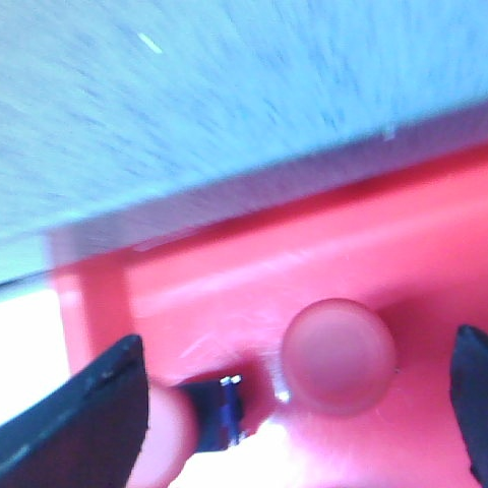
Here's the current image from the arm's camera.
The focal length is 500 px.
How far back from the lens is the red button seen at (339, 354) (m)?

The estimated depth of the red button seen at (339, 354) from the camera is 0.164 metres.

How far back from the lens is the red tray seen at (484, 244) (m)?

The estimated depth of the red tray seen at (484, 244) from the camera is 0.239 metres.

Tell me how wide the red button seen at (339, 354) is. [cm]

The red button seen at (339, 354) measures 3.8 centimetres across.

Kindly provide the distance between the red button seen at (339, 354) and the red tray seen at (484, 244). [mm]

The segment joining the red button seen at (339, 354) and the red tray seen at (484, 244) has a length of 112 millimetres.

